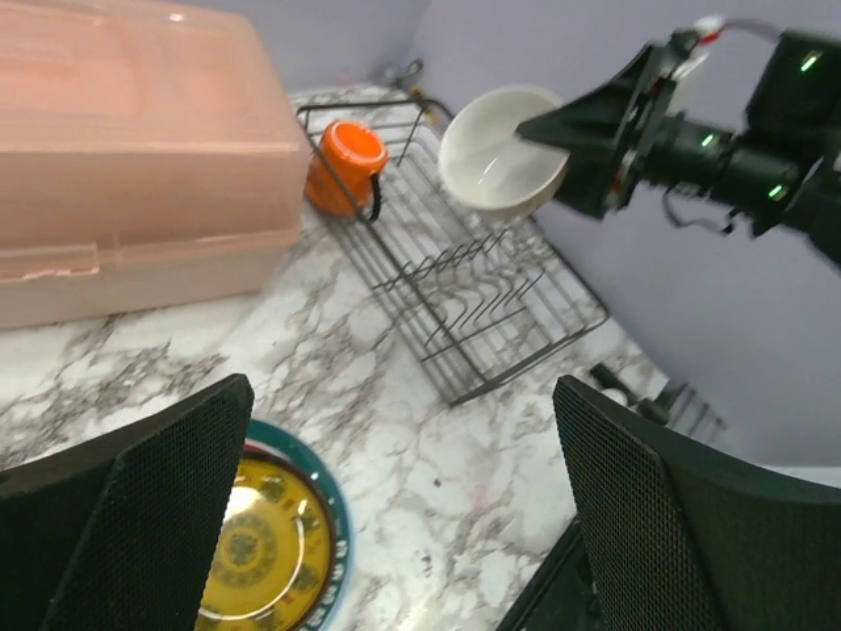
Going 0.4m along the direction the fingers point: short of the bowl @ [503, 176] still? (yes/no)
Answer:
No.
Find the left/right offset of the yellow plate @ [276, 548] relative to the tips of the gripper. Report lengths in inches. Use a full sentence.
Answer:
The lateral move that lines the hand up with the yellow plate @ [276, 548] is 4.4in to the left.
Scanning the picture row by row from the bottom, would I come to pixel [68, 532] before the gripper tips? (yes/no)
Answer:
Yes.
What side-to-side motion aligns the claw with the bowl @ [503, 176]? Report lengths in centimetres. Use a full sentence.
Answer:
To be in line with the bowl @ [503, 176], the fingertips should slide 7.5cm to the right.
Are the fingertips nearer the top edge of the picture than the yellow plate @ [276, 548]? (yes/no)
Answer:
Yes.
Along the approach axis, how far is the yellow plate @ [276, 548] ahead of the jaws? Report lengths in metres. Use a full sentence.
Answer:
Along where the gripper points, the separation between its tips and the yellow plate @ [276, 548] is 0.043m.
